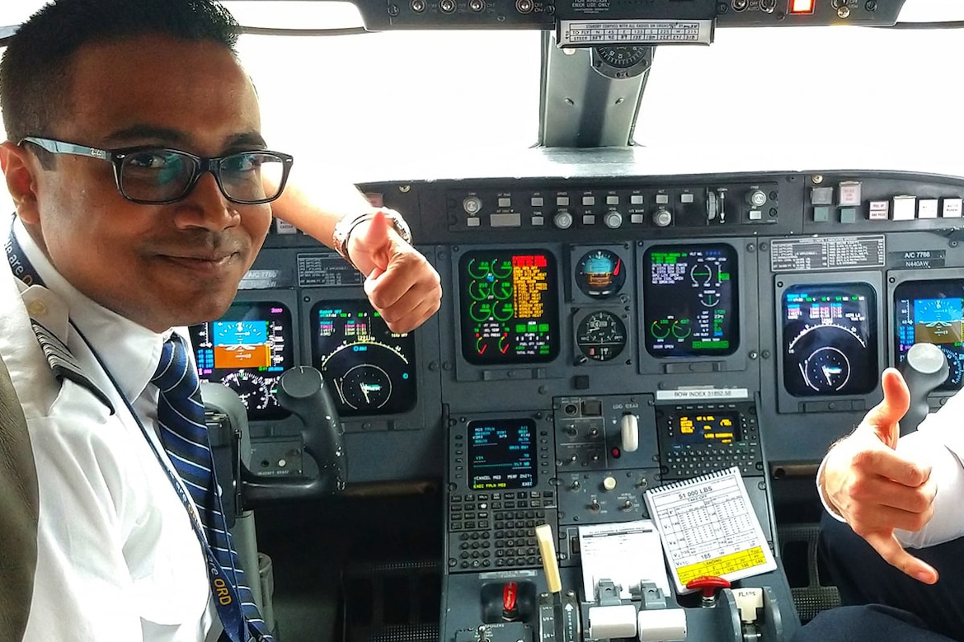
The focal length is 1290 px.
> The black-framed eyeglasses length?
6.8 inches
> Range to the black-framed eyeglasses?
32.7 inches
